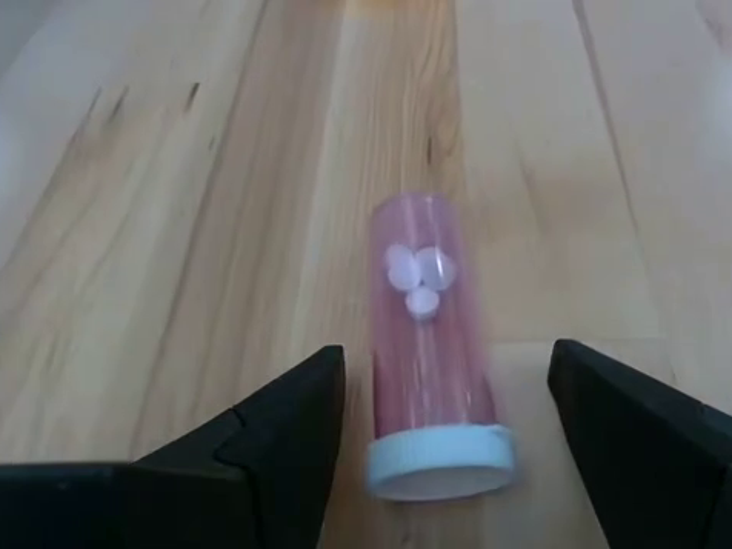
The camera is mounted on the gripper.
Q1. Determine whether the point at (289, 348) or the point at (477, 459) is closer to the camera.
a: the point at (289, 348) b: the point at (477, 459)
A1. b: the point at (477, 459)

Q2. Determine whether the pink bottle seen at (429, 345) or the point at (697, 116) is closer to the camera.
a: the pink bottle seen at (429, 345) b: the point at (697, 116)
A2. a: the pink bottle seen at (429, 345)

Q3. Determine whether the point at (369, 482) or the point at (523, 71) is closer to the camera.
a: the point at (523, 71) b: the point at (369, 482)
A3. b: the point at (369, 482)

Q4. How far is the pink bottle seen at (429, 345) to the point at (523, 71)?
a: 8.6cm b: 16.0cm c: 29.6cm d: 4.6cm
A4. a: 8.6cm

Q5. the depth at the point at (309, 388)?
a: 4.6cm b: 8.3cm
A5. b: 8.3cm

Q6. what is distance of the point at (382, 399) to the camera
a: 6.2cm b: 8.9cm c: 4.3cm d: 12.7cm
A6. b: 8.9cm

